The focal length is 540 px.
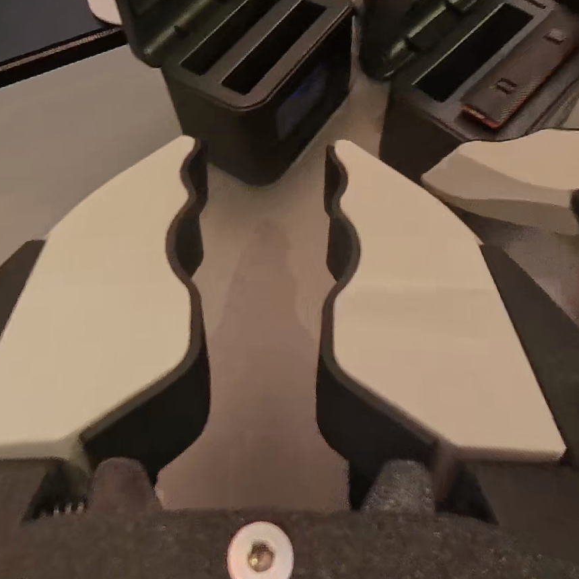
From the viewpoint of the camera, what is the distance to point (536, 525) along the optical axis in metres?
0.062

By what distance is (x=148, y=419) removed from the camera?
0.071 metres

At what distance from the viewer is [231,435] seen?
18.6 cm

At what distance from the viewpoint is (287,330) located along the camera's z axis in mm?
198

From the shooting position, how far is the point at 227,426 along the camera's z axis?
18.7 centimetres

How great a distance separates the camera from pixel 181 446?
0.264ft
